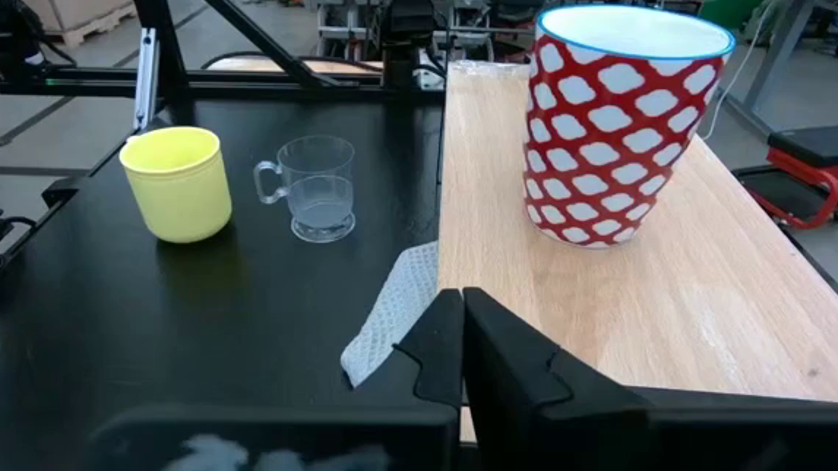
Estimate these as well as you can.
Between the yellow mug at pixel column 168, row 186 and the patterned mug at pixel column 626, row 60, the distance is 38.4 centimeters.
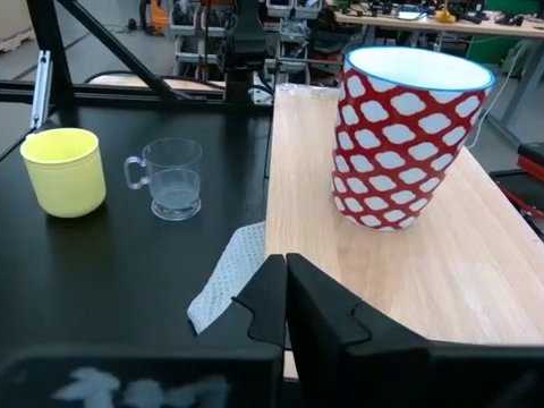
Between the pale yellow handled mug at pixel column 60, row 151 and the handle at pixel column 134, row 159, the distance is 10.1 centimeters.
